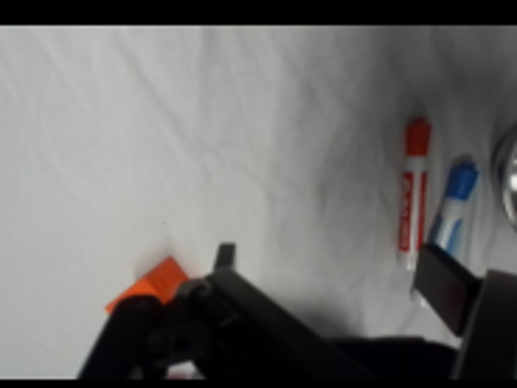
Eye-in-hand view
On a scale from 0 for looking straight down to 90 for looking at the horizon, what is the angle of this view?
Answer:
16°
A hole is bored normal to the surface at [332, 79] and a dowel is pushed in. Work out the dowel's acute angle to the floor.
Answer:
90°
